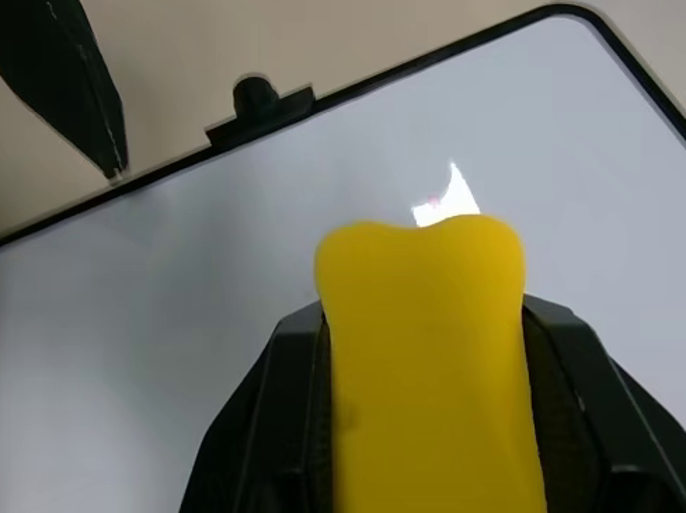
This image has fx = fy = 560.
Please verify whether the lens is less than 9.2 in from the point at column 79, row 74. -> Yes.
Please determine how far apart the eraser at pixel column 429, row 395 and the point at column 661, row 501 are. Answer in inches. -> Approx. 1.3 in.
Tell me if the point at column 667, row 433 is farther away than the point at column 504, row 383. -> No.
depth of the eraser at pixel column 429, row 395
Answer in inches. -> Approx. 3.3 in.
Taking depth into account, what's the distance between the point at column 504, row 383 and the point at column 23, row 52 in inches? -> Approx. 5.3 in.
